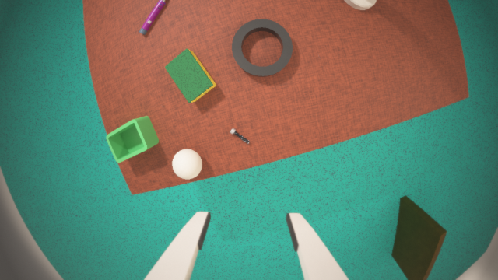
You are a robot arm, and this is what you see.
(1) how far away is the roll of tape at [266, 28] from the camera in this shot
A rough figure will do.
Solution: 32 cm
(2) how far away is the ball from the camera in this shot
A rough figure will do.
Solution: 35 cm
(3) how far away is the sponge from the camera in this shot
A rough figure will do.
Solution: 34 cm
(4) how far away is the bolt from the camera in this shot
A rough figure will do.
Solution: 39 cm
